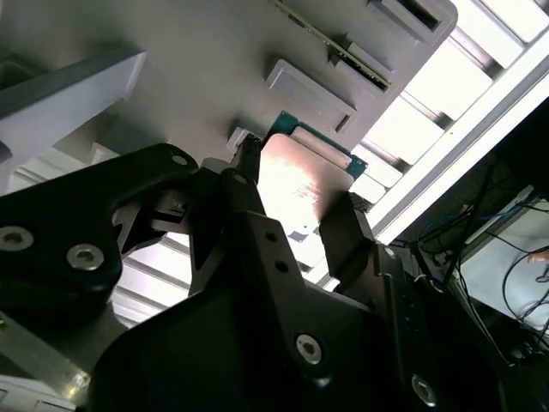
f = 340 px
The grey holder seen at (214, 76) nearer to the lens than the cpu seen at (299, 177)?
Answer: no
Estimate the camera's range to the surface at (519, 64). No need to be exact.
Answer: 205 millimeters or so.
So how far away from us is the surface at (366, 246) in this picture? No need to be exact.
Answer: 126 millimeters from the camera.
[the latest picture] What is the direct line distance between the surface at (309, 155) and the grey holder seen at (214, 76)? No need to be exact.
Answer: I'd say 101 millimeters.
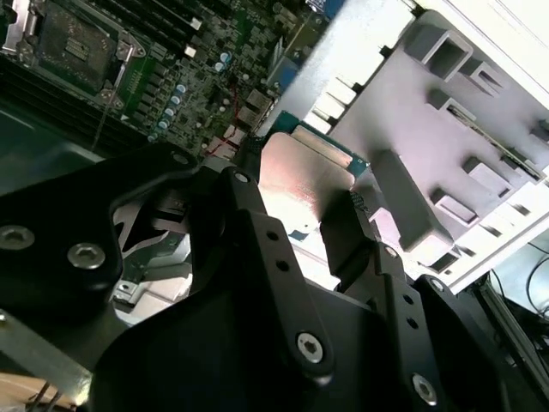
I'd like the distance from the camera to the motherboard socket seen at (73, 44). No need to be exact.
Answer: 290 millimeters.
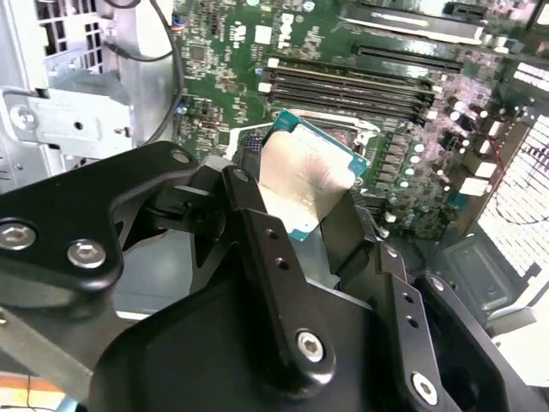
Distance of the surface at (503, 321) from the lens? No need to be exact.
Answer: Estimated at 261 millimeters.
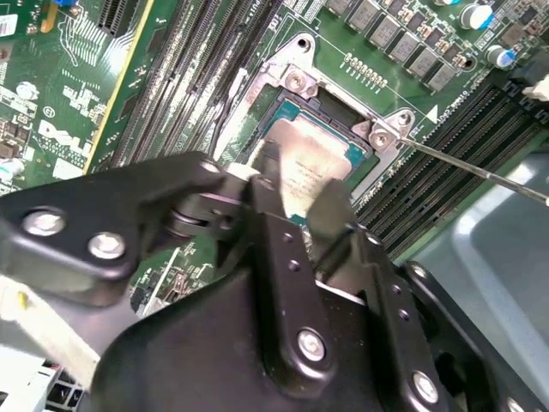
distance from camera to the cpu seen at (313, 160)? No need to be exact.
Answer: The camera is 157 millimeters from the cpu seen at (313, 160).
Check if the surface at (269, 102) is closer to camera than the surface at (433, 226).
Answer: yes
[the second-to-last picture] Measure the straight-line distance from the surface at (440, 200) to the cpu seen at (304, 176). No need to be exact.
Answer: Straight line: 273 millimeters.
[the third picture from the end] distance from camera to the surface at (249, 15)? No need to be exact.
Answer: Close to 278 millimeters.
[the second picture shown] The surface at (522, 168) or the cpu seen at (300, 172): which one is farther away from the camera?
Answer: It would be the surface at (522, 168).
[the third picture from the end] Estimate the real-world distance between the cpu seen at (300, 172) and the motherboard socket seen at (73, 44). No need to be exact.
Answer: roughly 266 millimeters
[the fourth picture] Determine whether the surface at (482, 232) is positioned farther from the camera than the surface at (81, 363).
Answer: yes
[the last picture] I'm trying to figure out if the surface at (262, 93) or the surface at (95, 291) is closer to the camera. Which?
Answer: The surface at (95, 291) is in front.
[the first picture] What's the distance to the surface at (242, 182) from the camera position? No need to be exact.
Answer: Its depth is about 108 millimeters.
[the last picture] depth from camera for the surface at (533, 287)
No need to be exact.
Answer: About 135 millimeters.
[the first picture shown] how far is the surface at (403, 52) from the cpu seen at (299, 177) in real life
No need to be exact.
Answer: Roughly 112 millimeters in a straight line.
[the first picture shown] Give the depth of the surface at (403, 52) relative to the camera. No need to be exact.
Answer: 195 millimeters.
